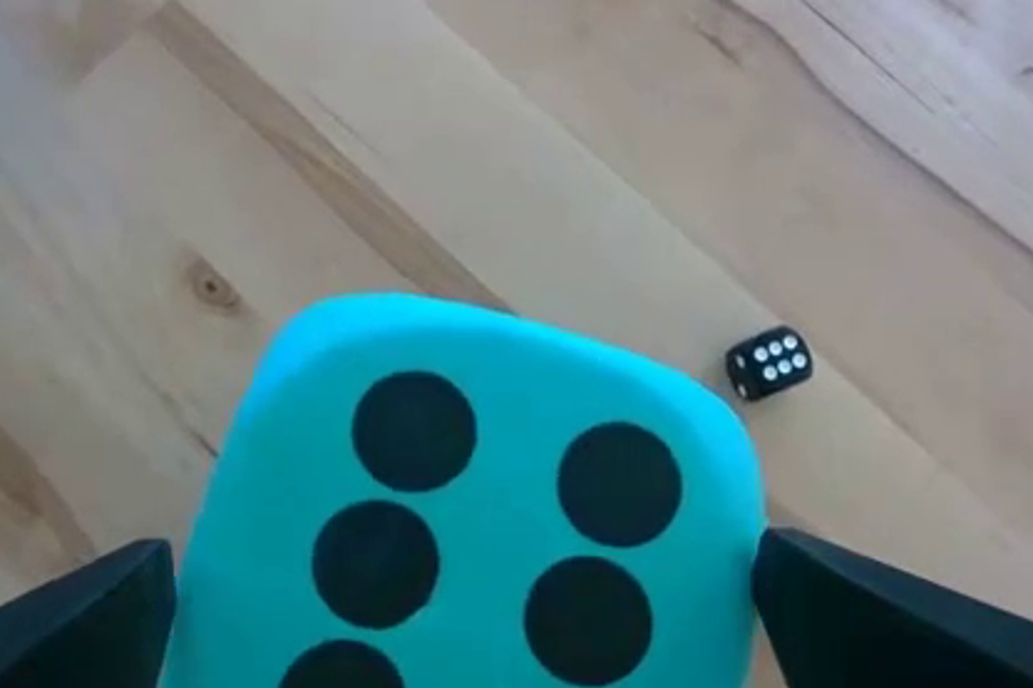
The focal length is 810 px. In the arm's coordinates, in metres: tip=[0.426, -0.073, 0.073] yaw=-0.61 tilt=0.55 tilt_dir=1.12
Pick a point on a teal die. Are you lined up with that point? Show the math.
Teal die: at (463, 597)
Spot straight below the gripper: (486, 581)
Error right in the image ≈ -0.002 m
Error up in the image ≈ -0.002 m
Image right, in the arm's axes = (cos(yaw), sin(yaw)) = (cos(-0.61), sin(-0.61)) = (0.820, -0.573)
Image up, in the arm's axes = (-sin(yaw), cos(yaw)) = (0.573, 0.820)
Move = error right × image right + error up × image up = -0.002 × (0.820, -0.573) + (-0.002) × (0.573, 0.820) = (-0.003, 0.000) m
Goal = tip + move = (0.426, -0.073) + (-0.003, 0.000) = (0.423, -0.073) m
Distance to move = √((-0.003)² + 0.000²) = 0.003 m
Lined up (within 0.02 m)? 0.003 < 0.02, so yes
